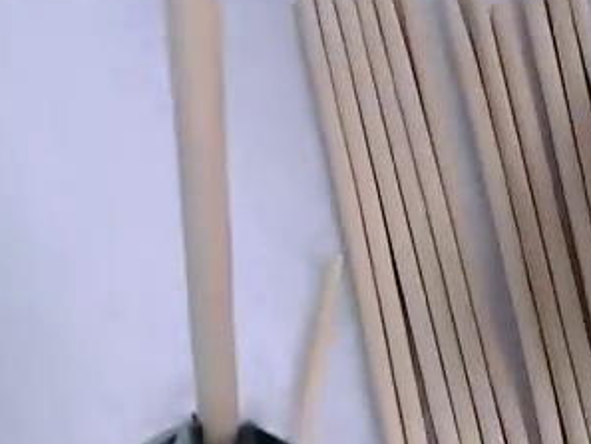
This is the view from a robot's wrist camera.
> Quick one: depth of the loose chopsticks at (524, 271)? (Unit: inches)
roughly 10.0 in
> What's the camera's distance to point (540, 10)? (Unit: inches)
roughly 10.3 in
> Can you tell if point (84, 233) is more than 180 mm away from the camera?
yes
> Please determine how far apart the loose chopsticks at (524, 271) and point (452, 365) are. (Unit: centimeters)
roughly 3.3 cm
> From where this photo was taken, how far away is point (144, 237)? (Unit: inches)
roughly 10.9 in
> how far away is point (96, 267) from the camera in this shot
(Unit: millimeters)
roughly 278 mm
